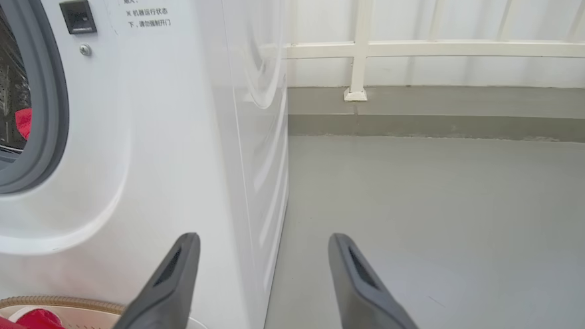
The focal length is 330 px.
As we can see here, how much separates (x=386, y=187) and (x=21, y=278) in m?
0.709

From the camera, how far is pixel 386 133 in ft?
3.247

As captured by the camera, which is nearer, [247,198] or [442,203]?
[247,198]

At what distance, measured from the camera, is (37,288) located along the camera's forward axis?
37.2 centimetres

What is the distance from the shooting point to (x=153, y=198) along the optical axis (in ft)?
0.879

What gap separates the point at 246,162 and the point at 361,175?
0.560 m

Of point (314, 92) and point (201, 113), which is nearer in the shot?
point (201, 113)

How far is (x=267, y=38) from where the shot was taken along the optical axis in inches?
15.52

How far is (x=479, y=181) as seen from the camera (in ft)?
2.619

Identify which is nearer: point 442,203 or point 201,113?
point 201,113

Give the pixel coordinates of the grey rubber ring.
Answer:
(48, 117)

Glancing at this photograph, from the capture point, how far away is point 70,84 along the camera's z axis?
237mm

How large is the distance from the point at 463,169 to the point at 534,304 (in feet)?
1.239

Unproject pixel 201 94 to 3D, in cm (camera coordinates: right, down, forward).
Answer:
(-6.2, -4.7, 21.4)

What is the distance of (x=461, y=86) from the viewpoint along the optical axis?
3.679 feet

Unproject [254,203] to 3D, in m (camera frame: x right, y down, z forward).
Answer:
(-0.042, 0.042, 0.344)

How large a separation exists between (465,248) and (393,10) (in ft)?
2.239

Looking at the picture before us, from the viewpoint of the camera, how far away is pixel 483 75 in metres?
1.100
